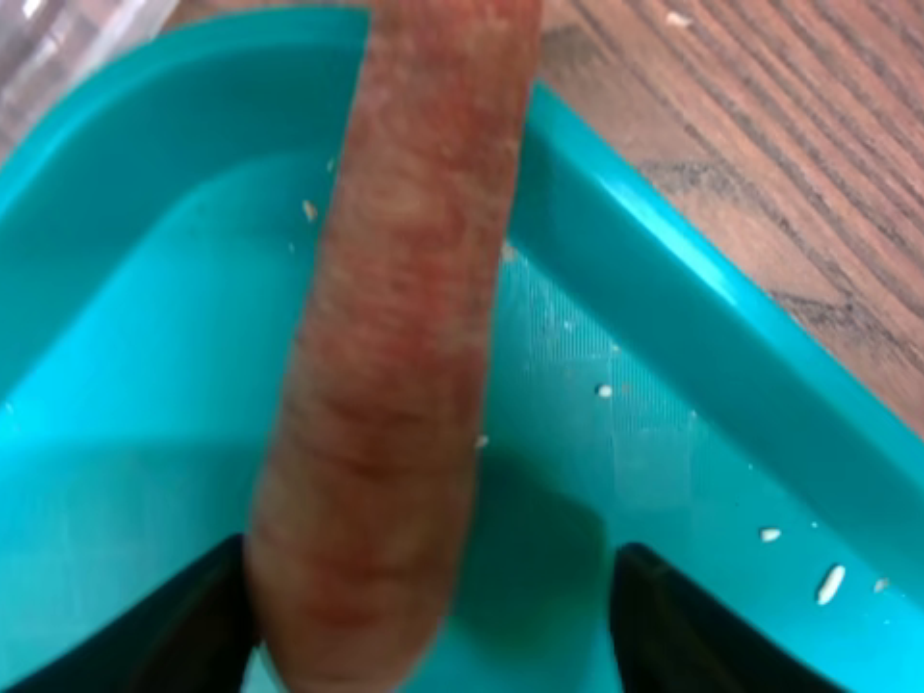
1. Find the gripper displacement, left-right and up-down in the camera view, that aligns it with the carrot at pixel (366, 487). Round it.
Left 1 cm; up 2 cm
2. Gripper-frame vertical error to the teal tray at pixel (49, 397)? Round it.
Up 2 cm
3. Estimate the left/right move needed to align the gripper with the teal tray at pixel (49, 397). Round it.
Left 6 cm
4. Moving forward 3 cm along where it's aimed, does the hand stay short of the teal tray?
No
